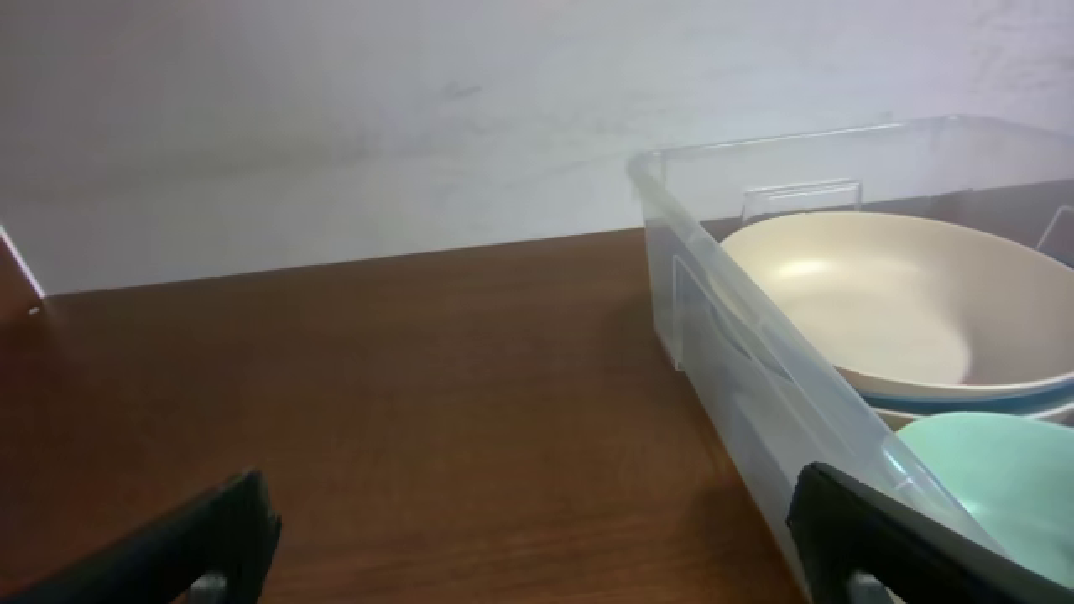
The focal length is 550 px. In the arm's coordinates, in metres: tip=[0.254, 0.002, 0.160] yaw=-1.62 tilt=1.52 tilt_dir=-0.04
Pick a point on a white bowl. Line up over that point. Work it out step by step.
White bowl: at (927, 302)
Going straight down, the gripper lands: below the picture
Gap right in the picture ≈ 0.256 m
Gap up in the picture ≈ 0.261 m
Picture right, in the arm's axes = (cos(yaw), sin(yaw)) = (cos(-1.62), sin(-1.62)) = (-0.049, -0.999)
Picture up, in the arm's axes = (-sin(yaw), cos(yaw)) = (0.999, -0.049)
Move = gap right × picture right + gap up × picture up = 0.256 × (-0.049, -0.999) + 0.261 × (0.999, -0.049) = (0.248, -0.269) m
Goal = tip + move = (0.254, 0.002) + (0.248, -0.269) = (0.502, -0.267) m
Distance to move = √(0.248² + (-0.269)²) = 0.366 m
Lined up already (within 0.02 m)? 0.366 ≥ 0.02, so no
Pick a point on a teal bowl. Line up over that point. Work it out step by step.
Teal bowl: at (997, 455)
Going straight down, the gripper lands: below the picture
Gap right in the picture ≈ 0.191 m
Gap up in the picture ≈ 0.108 m
Picture right, in the arm's axes = (cos(yaw), sin(yaw)) = (cos(-1.62), sin(-1.62)) = (-0.049, -0.999)
Picture up, in the arm's axes = (-sin(yaw), cos(yaw)) = (0.999, -0.049)
Move = gap right × picture right + gap up × picture up = 0.191 × (-0.049, -0.999) + 0.108 × (0.999, -0.049) = (0.099, -0.196) m
Goal = tip + move = (0.254, 0.002) + (0.099, -0.196) = (0.353, -0.194) m
Distance to move = √(0.099² + (-0.196)²) = 0.220 m
Lined up already (within 0.02 m)? 0.220 ≥ 0.02, so no
